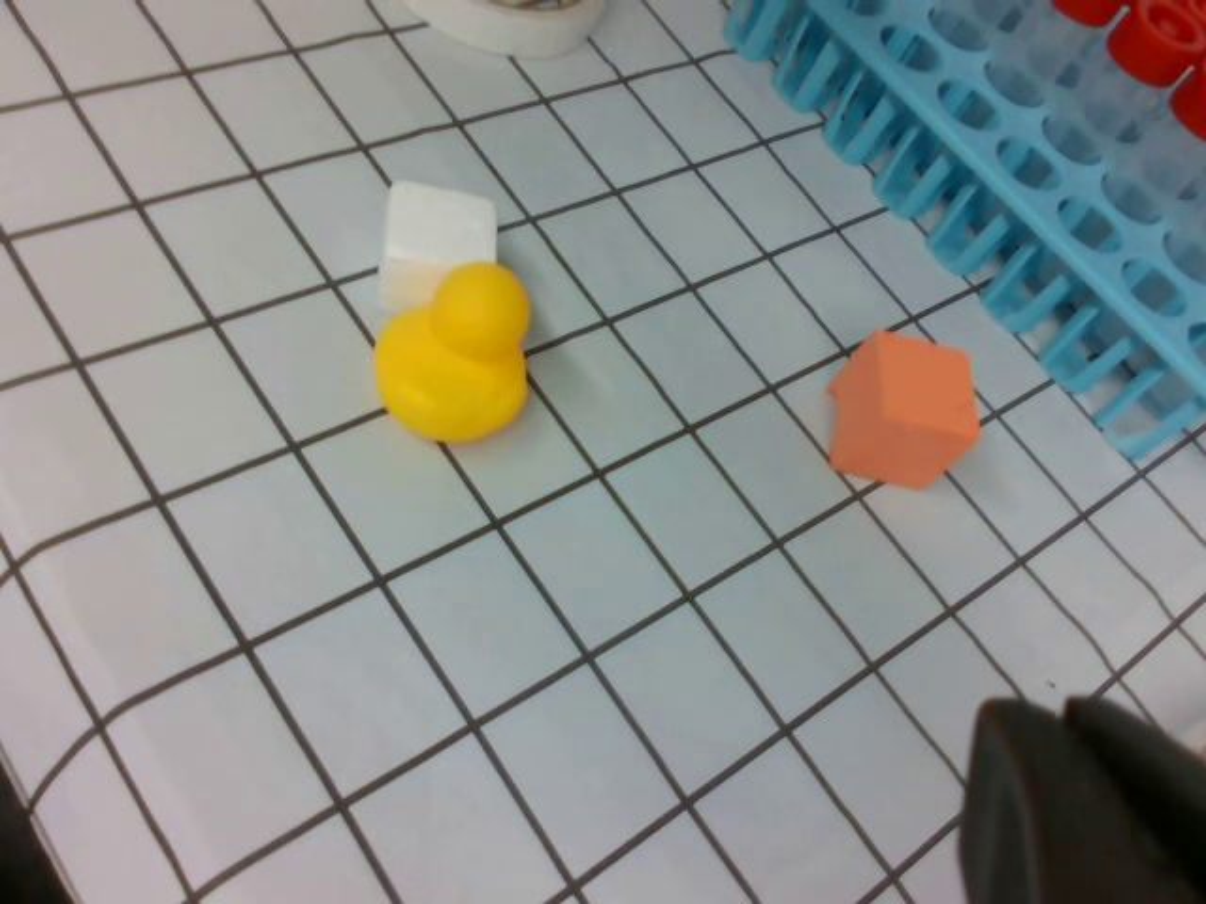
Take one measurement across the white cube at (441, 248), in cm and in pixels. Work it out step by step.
Real size ≈ 3.5 cm
Edge pixels: (383, 248), (496, 248)
Size in pixels = 496 − 383 = 113 px
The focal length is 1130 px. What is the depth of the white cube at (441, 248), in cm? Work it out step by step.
Depth = focal length × real size ÷ size in pixels = 1130 × 3.5 ÷ 113 = 35.0 cm
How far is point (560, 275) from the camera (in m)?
0.40
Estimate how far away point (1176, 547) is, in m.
0.42
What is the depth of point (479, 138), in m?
0.42
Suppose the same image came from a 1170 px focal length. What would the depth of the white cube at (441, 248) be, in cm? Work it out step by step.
Depth = focal length × real size ÷ size in pixels = 1170 × 3.5 ÷ 113 = 36.2 cm
